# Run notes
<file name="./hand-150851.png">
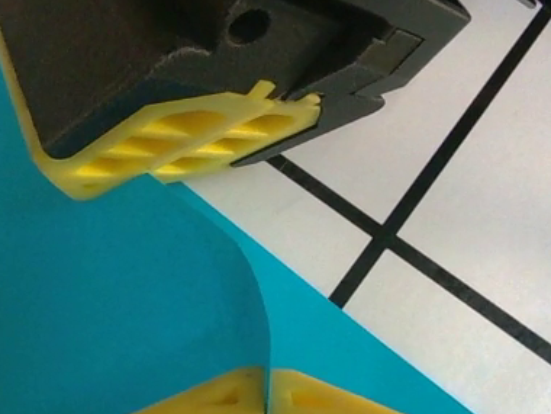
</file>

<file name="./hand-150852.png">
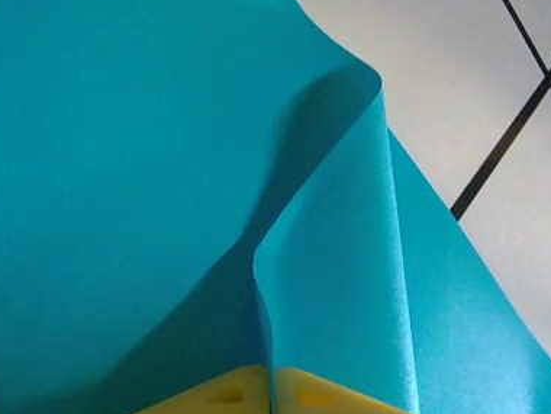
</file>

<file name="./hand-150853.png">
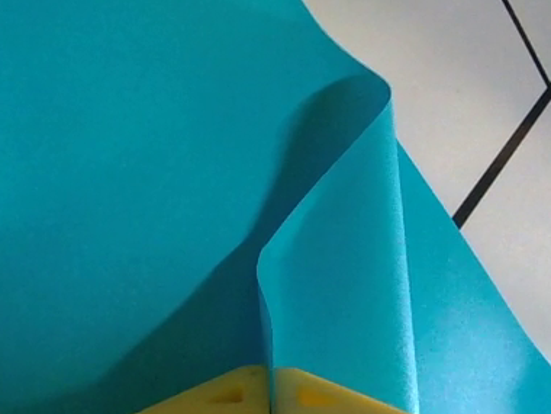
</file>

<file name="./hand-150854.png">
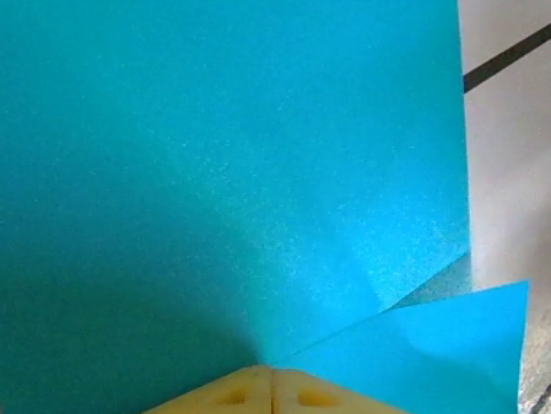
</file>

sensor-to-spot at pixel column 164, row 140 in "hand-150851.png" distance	0.101 m
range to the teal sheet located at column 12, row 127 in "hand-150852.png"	0.086 m
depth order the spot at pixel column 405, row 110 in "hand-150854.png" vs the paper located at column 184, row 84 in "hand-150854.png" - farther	the spot at pixel column 405, row 110 in "hand-150854.png"
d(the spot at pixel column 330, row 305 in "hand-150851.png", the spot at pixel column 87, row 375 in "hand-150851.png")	0.057 m
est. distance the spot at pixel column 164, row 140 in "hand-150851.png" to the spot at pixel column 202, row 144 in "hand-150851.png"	0.007 m
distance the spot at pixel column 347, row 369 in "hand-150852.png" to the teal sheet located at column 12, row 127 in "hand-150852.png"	0.071 m
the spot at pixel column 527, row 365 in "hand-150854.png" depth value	0.163 m
